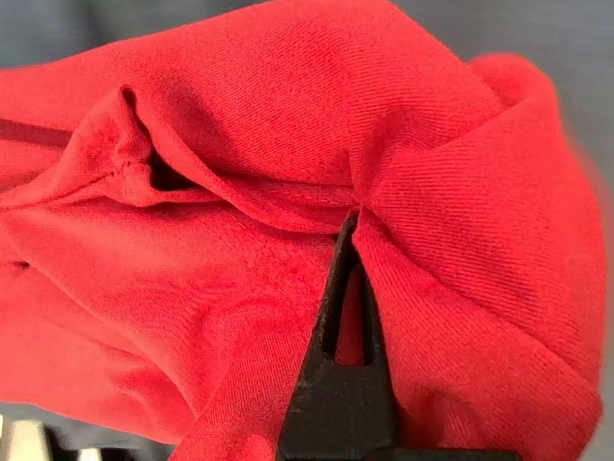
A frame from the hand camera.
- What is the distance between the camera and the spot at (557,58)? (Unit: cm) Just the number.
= 13.4
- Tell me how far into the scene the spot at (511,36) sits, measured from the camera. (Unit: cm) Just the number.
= 13.6
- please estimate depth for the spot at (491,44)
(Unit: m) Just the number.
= 0.140
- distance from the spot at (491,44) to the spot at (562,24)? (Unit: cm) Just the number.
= 2.1
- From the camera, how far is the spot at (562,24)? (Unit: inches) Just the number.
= 5.2
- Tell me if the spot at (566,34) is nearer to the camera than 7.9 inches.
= yes
